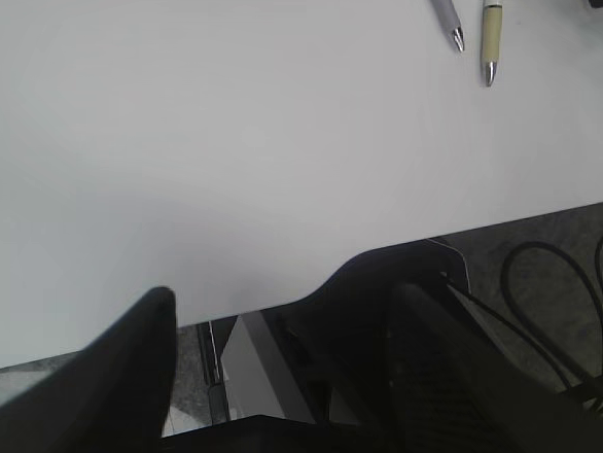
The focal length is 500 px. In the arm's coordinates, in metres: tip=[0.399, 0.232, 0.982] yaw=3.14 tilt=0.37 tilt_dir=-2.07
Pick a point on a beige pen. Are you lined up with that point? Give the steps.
Beige pen: pixel (492, 26)
Where the gripper would land: (220, 223)
Offset right in the picture ≈ 0.188 m
Offset up in the picture ≈ 0.135 m
Picture right, in the arm's axes = (cos(yaw), sin(yaw)) = (cos(3.14), sin(3.14)) = (-1.000, 0.002)
Picture up, in the arm's axes = (-sin(yaw), cos(yaw)) = (-0.002, -1.000)
Move = offset right * picture right + offset up * picture up = 0.188 * (-1.000, 0.002) + 0.135 * (-0.002, -1.000) = (-0.188, -0.135) m
New position = tip + move = (0.399, 0.232) + (-0.188, -0.135) = (0.211, 0.097) m
Length of the move = sqrt((-0.188)^2 + (-0.135)^2) = 0.231 m
Lined up (within 0.02 m)? 0.231 >= 0.02, so no
